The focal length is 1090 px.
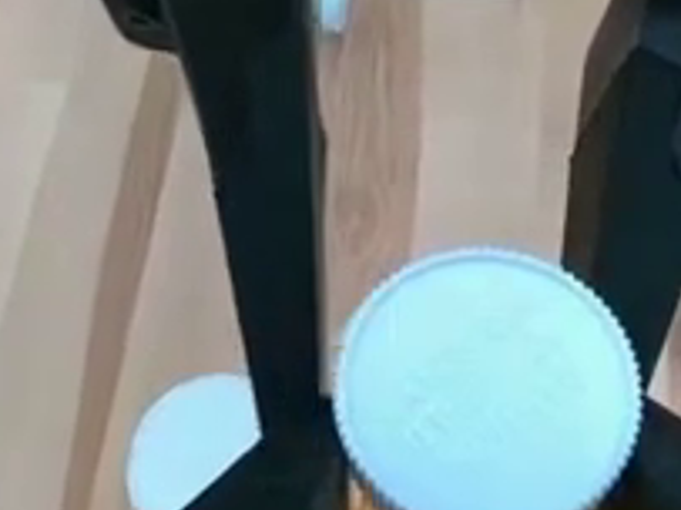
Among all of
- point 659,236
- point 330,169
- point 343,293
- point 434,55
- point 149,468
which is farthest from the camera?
point 434,55

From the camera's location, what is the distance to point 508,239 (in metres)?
0.379

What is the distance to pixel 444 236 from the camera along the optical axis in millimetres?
380

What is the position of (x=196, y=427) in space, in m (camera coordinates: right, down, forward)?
(-0.036, 0.044, 0.275)

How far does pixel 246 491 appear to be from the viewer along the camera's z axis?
0.264ft

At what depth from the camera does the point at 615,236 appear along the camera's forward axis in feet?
0.384

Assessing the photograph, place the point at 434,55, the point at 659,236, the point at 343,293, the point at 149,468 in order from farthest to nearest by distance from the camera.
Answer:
the point at 434,55 → the point at 343,293 → the point at 149,468 → the point at 659,236

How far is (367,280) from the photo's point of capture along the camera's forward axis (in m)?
0.372

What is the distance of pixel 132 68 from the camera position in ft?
1.367

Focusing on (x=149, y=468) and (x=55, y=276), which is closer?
(x=149, y=468)

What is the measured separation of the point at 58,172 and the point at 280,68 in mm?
292

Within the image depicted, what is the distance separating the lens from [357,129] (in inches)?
15.82

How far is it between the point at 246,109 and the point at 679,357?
0.895ft

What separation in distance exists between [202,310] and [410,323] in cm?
27.8

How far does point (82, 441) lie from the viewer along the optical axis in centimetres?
34.3

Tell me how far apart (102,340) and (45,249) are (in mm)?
42

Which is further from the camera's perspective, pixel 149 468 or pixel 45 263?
pixel 45 263

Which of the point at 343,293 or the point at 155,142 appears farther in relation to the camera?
the point at 155,142

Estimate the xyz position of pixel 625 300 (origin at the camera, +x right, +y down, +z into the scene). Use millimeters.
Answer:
(31, 5, 117)

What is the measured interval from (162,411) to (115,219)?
0.406 feet

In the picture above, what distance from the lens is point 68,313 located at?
36.5cm

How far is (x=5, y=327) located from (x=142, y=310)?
0.046 m

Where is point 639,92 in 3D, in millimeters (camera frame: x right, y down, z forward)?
(32, -18, 117)
